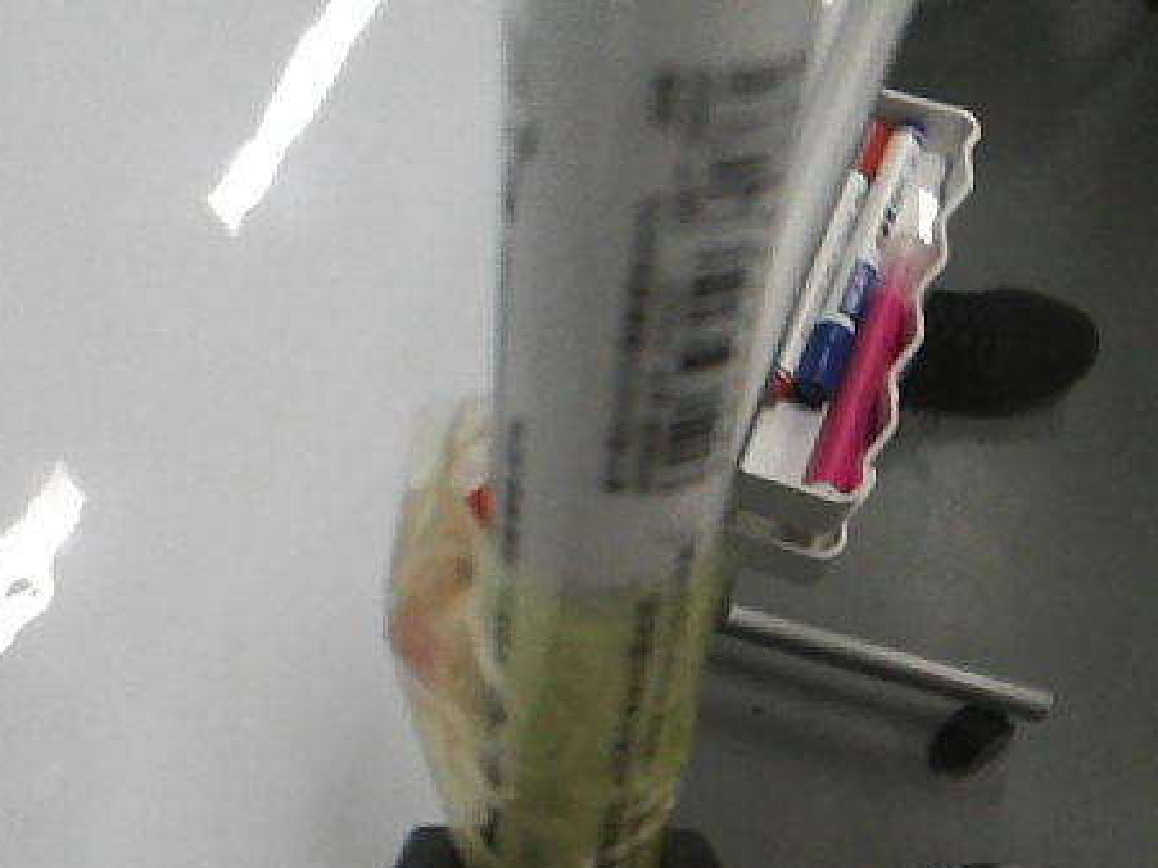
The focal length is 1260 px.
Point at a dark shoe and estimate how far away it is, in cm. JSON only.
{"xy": [1007, 347], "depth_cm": 137.1}
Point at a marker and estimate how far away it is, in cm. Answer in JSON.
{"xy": [609, 517], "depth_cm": 8.4}
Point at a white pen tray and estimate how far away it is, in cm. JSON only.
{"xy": [856, 312], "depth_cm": 51.6}
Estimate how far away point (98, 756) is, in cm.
19.6
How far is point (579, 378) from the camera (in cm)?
7.7
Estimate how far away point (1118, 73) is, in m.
1.605
